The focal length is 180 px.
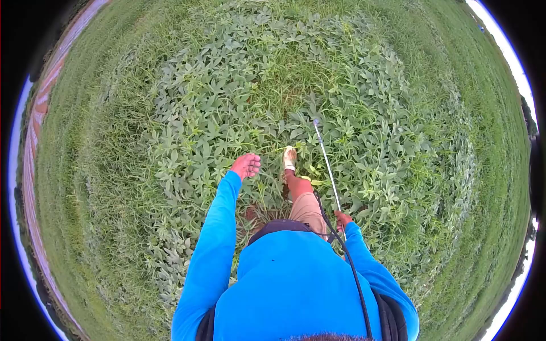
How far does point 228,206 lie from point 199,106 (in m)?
0.881

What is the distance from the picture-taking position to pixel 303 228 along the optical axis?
57.4cm

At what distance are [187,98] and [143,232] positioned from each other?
43.15 inches

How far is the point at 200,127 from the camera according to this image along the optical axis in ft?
3.338

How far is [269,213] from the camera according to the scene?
1286 millimetres

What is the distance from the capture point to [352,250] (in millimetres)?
501

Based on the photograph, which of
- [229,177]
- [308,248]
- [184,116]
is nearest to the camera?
[308,248]

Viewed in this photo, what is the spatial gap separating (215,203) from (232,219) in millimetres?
69

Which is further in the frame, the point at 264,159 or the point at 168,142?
the point at 264,159

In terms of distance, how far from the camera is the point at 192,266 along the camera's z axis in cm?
31.8

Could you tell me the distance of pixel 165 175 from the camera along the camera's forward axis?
917 mm

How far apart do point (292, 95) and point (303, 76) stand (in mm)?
196

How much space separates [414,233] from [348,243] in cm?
92.0

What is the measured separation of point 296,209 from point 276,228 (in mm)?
212

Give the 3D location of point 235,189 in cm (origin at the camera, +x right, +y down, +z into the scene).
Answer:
(-13.3, 3.6, 55.2)

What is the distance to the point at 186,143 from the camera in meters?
0.938

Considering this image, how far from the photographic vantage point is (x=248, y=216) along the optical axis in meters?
1.375

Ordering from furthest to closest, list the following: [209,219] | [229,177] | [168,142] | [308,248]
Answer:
[168,142]
[229,177]
[209,219]
[308,248]

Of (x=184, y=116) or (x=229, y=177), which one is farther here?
(x=184, y=116)

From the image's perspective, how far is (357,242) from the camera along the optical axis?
20.76 inches

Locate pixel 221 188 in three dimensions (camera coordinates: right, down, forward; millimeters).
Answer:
(-169, 32, 517)

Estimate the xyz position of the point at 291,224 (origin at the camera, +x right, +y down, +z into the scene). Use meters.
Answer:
(0.048, 0.157, 0.574)

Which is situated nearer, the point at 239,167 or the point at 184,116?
the point at 239,167
